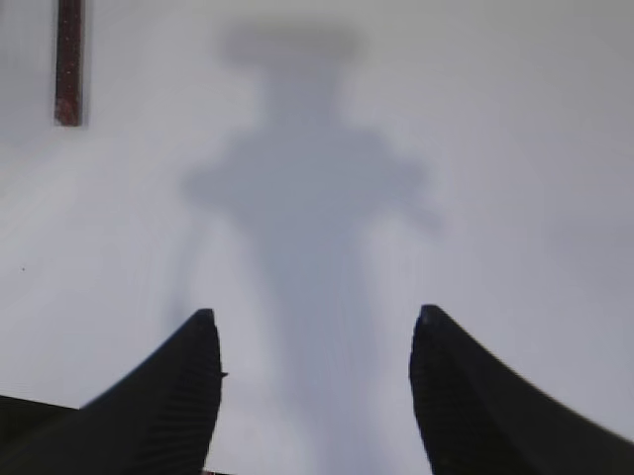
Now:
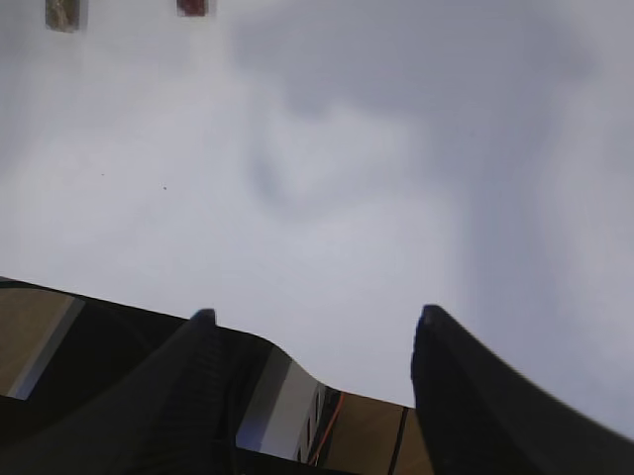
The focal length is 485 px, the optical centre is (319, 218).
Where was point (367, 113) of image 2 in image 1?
[210, 204]
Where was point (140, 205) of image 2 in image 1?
out of view
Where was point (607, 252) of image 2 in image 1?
[399, 312]
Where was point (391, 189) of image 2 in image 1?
[231, 265]
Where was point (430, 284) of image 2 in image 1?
[266, 348]
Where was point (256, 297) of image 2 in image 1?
[104, 372]
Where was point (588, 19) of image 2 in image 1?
[363, 144]
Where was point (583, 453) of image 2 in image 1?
on the gripper
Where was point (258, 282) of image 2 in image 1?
[107, 356]
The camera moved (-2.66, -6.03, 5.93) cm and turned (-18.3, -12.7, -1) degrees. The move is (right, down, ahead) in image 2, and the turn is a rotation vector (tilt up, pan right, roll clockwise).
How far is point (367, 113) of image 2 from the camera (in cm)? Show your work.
Match in image 1: (210, 204)
Lens distortion: small
Without the rotation = (210, 204) rotated by (18.3, 12.7, 1) degrees = (319, 43)
Parallax in y = 43 − 113 = -70 px
Pixels from centre = 43 − 218 = -175 px
Depth = (focal length × move down − pixels from centre × move ahead) / parallax = (485 × (-6.03) − (-175) × 5.93) / (-70) = (-2924.55 − (-1037.75)) / (-70) = -1886.8 / (-70) = 27.0 cm
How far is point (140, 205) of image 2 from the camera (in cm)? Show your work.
Match in image 1: out of view, so can't triangulate
Estimated depth ≈ 29.4 cm
